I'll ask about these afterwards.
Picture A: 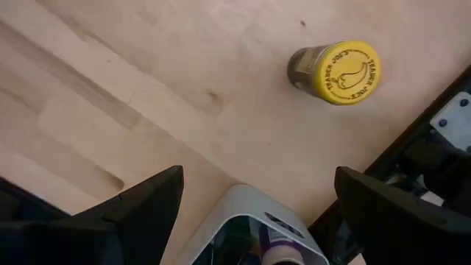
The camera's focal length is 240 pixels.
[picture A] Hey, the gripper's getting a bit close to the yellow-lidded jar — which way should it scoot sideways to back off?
left

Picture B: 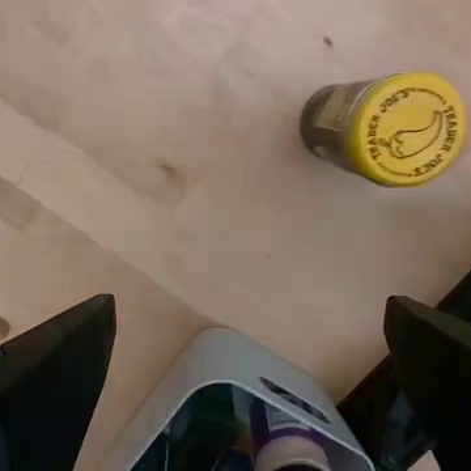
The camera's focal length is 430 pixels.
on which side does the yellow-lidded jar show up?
right

